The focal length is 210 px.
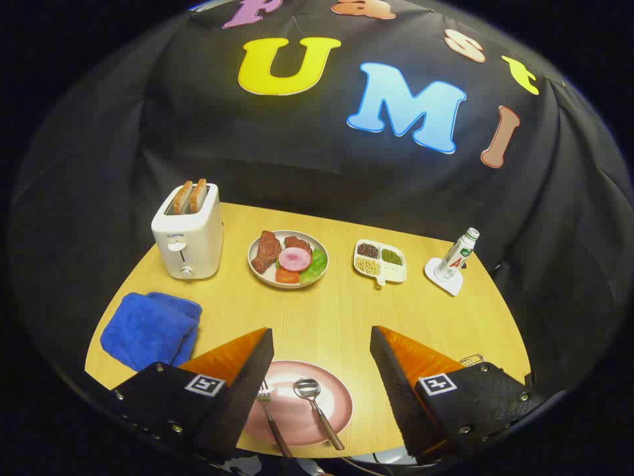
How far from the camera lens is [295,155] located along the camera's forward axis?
1.962ft

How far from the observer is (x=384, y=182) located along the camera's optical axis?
0.638 m

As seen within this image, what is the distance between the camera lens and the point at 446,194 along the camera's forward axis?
64.0cm

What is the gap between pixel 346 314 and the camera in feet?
1.404

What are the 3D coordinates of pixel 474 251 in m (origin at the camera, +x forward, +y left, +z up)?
(0.793, -0.734, -0.070)

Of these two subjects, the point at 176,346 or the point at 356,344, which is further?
the point at 356,344

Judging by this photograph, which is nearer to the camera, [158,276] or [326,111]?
[158,276]

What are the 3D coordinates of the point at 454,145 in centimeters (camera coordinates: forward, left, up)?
(51.6, -44.1, 35.0)

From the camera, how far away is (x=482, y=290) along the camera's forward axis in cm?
55.0

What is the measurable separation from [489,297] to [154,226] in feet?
3.125

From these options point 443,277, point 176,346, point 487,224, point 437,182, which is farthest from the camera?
point 487,224

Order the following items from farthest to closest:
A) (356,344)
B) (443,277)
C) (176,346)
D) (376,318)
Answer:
1. (443,277)
2. (376,318)
3. (356,344)
4. (176,346)

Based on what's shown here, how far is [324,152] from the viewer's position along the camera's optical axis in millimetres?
589

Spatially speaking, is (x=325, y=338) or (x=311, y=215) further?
(x=311, y=215)

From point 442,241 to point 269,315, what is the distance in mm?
740

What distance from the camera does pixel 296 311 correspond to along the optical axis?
41.4cm

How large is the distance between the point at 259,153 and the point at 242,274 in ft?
1.367

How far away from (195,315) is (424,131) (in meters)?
0.794

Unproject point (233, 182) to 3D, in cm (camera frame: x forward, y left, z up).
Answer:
(66.0, 28.4, 21.7)

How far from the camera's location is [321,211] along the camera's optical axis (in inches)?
28.49

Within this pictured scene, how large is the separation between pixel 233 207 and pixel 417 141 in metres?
0.647

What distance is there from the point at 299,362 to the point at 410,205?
0.642 m

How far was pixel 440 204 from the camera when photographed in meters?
0.667
